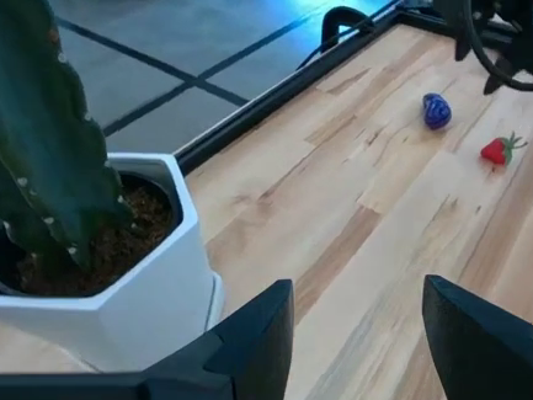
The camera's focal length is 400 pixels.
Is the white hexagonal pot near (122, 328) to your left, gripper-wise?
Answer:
yep
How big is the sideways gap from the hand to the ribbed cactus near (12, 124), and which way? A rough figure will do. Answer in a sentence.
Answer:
To line the gripper up with the ribbed cactus near (12, 124), it needs to move 14 centimeters left.
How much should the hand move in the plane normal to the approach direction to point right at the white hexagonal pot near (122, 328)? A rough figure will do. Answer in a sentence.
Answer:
To center the white hexagonal pot near (122, 328) on the tool axis, the gripper moves 13 centimeters left and 8 centimeters down.
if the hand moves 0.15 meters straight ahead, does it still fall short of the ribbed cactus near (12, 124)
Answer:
nope
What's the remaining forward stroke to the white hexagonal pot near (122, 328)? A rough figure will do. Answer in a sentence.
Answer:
In the gripper's forward direction, the gap from the tips to the white hexagonal pot near (122, 328) measures 10 centimeters.
